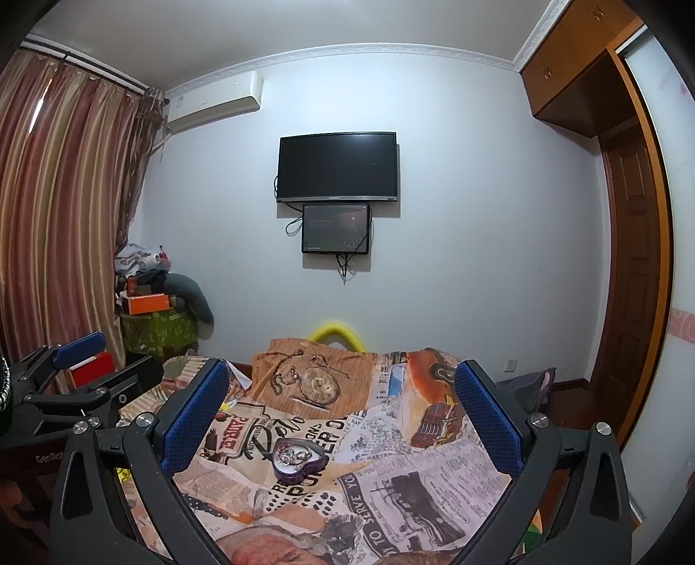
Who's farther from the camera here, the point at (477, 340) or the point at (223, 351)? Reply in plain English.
Between the point at (477, 340) and the point at (223, 351), the more distant from the lens is the point at (223, 351).

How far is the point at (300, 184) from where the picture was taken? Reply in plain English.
The distance between the lens and the point at (300, 184) is 1.52 metres.

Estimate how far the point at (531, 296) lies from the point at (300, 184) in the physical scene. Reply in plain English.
The straight-line distance between the point at (300, 184) and the point at (531, 296) is 1.66 metres.

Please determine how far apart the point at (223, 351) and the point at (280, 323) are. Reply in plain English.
The vector from the point at (223, 351) to the point at (280, 323) has a length of 0.54 metres.

